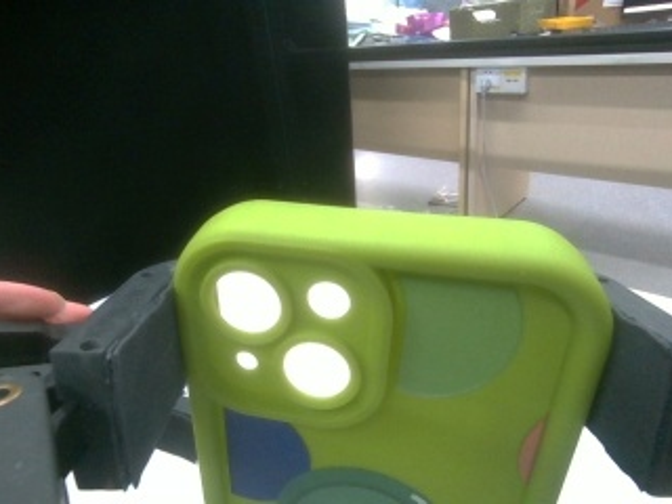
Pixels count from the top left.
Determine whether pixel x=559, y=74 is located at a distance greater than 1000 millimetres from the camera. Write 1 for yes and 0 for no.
1
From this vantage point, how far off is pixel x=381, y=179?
around 258.7 centimetres
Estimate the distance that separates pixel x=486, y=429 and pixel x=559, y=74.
around 160.7 centimetres
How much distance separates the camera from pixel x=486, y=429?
around 8.6 centimetres
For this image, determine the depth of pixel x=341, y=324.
around 8.3 centimetres
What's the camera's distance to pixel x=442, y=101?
around 170.9 centimetres
